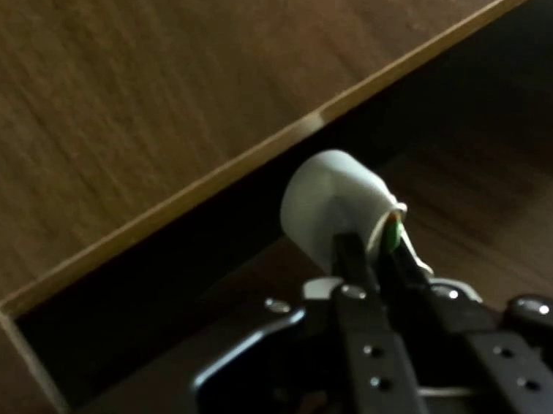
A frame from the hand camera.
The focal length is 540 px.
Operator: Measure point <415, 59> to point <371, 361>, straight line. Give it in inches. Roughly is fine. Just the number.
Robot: 4
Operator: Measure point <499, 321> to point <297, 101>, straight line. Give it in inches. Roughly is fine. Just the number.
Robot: 3
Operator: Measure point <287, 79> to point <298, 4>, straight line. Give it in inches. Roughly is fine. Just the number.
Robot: 1
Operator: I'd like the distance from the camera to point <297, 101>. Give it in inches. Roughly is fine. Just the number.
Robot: 6
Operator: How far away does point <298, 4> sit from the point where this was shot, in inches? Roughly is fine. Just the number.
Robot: 6
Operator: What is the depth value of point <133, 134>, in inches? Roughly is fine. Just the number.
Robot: 5
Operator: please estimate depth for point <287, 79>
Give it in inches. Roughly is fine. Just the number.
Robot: 6
